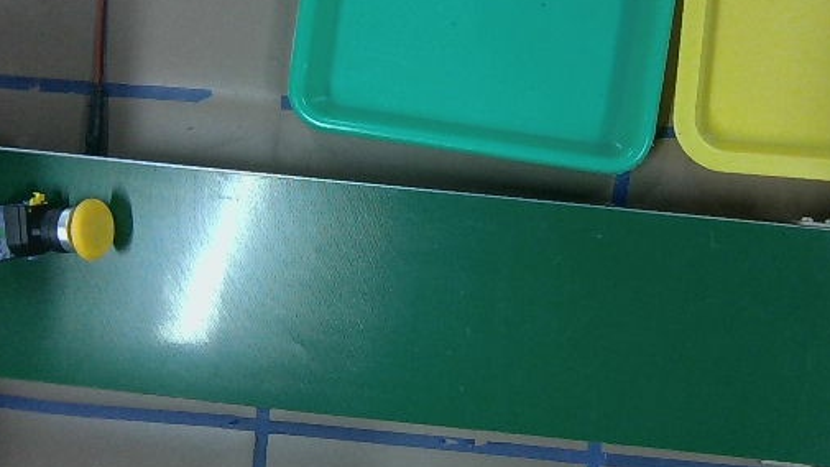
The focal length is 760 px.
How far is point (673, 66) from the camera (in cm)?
53.6
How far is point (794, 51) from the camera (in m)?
0.53
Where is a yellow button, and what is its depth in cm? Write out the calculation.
Location: (92, 226)
Endpoints: (92, 199), (92, 260)
Apparent span = 260 − 199 = 61 px
Actual span ≈ 3.8 cm
Distance = focal length × actual span ÷ apparent span = 760 × 3.8 ÷ 61 = 47.3 cm
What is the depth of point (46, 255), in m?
0.49
